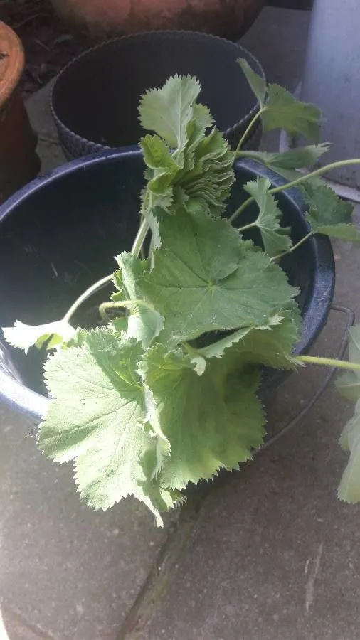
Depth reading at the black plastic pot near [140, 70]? About 947 mm from the camera.
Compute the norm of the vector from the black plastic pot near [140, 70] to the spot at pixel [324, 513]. 512 mm or so.
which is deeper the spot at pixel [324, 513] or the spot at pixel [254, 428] The spot at pixel [324, 513] is more distant.
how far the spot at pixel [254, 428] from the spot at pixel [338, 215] Roughly 176 mm in a straight line.
